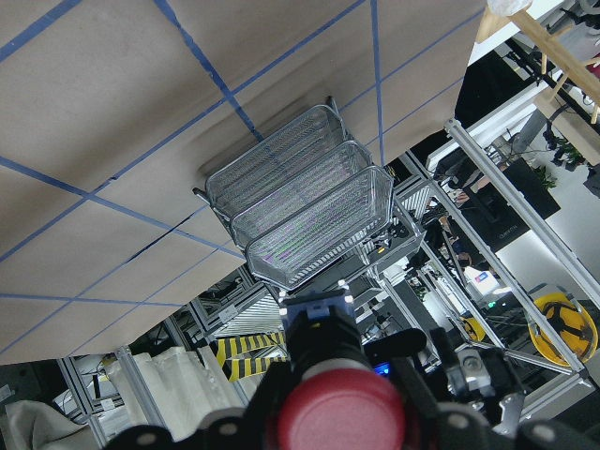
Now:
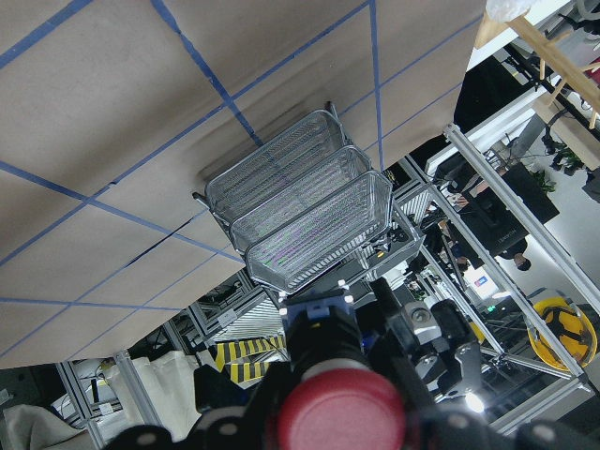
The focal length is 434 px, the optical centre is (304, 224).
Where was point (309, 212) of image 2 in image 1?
[310, 207]
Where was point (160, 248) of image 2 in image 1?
[161, 244]
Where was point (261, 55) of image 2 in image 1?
[261, 49]
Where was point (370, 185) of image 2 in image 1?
[371, 180]
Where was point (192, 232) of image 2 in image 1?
[193, 228]
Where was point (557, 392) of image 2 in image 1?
[557, 387]
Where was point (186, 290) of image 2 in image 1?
[186, 286]
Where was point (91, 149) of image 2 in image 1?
[91, 144]
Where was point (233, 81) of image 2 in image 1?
[234, 75]
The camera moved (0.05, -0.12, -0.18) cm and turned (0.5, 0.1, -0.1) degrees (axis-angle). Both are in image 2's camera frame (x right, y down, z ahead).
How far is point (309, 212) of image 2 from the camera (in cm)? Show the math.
In image 1: (310, 207)
Lens distortion: small
Corrected for the turn = (310, 207) rotated by (-0.5, -0.1, 0.1) degrees = (309, 211)
Parallax in y = 211 - 212 = -1 px, too small to triangulate
Depth ~ 68.6 cm
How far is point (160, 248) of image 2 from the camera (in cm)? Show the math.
In image 1: (161, 244)
Lens distortion: small
Corrected for the turn = (161, 244) rotated by (-0.5, -0.1, 0.1) degrees = (160, 248)
Parallax in x = 160 - 160 = 0 px, too small to triangulate
Depth ~ 87.2 cm
